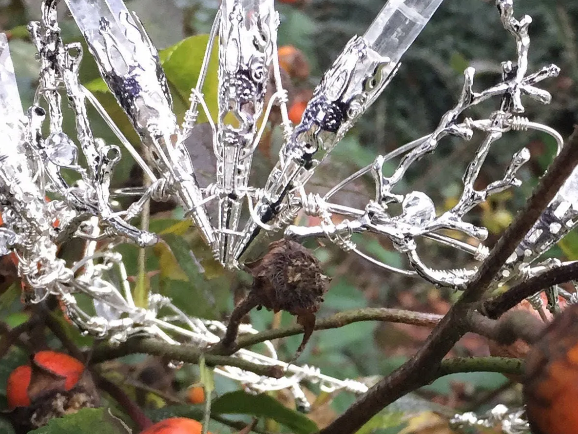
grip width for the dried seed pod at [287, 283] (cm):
1.5
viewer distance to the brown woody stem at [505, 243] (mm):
159
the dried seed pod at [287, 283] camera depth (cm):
17.8
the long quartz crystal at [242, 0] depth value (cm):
18.8
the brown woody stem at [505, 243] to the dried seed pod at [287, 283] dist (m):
0.040
